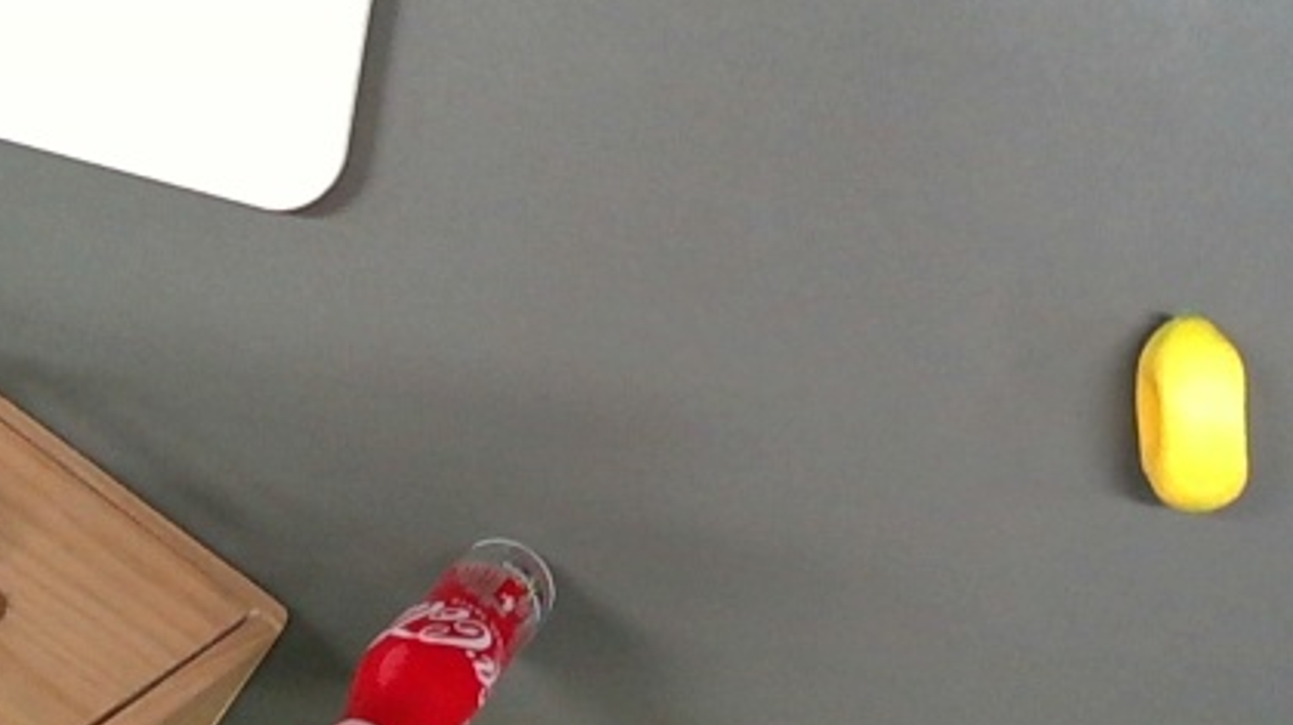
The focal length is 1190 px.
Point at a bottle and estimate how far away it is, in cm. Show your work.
Position in the image: (430, 674)
Endpoints: (388, 631), (483, 699)
Size in pixels = sqrt((483 - 388)**2 + (699 - 631)**2) = 117 px
Actual size ~ 4.8 cm
Depth = focal length * actual size / size in pixels = 1190 * 4.8 / 117 = 48.8 cm
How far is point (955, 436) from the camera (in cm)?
56.0
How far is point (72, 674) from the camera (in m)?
0.49
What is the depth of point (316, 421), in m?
0.59
